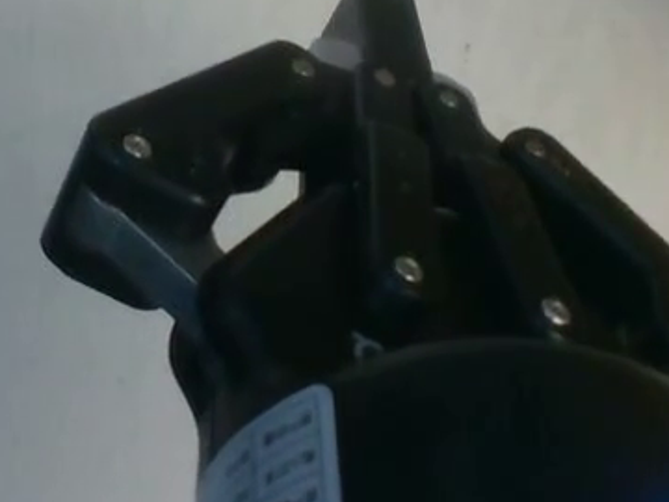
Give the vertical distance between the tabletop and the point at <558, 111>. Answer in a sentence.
It's 0mm up.

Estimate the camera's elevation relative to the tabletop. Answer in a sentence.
It's 424mm up.

